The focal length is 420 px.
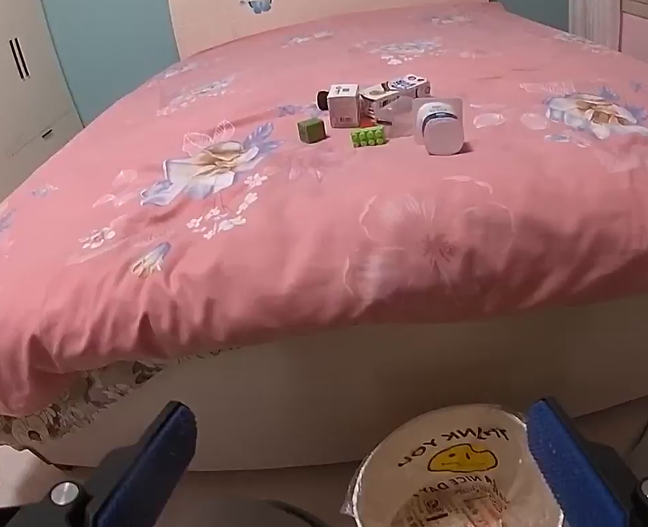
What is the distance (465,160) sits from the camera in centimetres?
40.1

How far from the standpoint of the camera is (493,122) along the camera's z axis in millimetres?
517

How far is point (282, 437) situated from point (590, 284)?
518 mm

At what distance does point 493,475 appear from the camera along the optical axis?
539 millimetres

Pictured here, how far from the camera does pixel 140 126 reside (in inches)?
37.43

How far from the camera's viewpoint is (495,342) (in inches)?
19.49

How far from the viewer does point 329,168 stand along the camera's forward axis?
0.481 m

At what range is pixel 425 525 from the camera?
591 millimetres

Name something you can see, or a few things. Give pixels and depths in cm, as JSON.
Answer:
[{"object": "bed", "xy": [496, 219], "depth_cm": 33.6}, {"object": "green cube", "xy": [312, 130], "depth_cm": 58.0}, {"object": "white carton", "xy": [344, 105], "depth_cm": 58.7}, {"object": "white jar", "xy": [442, 128], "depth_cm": 43.0}]

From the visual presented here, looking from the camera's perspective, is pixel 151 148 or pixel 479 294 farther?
pixel 151 148

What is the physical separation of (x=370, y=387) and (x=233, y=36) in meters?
2.199

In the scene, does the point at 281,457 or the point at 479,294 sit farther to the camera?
the point at 281,457

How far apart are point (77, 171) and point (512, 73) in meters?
0.938

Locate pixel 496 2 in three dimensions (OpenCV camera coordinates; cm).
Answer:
(93.4, -152.0, 187.6)

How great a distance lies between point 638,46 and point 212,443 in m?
2.372

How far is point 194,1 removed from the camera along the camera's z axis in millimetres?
1941

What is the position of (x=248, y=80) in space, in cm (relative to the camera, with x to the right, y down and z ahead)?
(-22.4, -52.1, 108.6)
